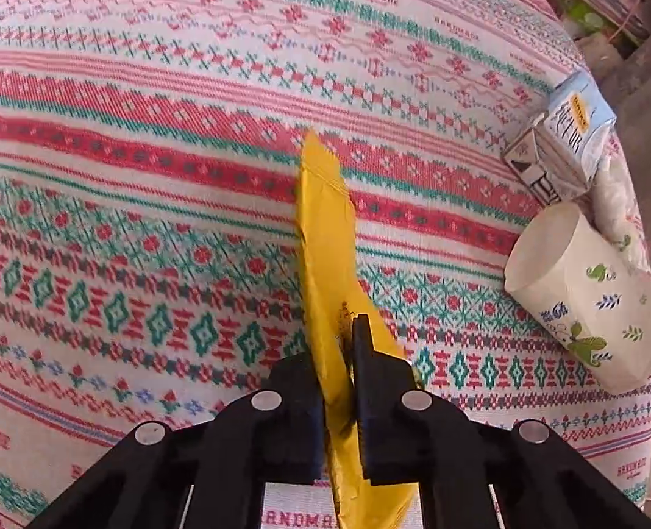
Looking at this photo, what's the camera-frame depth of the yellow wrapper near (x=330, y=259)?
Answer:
110 millimeters
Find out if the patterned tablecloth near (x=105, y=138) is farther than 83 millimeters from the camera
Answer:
yep
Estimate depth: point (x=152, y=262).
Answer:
136 millimeters
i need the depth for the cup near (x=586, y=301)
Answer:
129 millimeters
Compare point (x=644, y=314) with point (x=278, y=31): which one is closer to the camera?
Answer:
point (x=644, y=314)
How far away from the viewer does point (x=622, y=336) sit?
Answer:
125 millimeters
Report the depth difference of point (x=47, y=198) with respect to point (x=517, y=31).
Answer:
-125 millimeters
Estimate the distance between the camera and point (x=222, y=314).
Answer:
138 millimeters
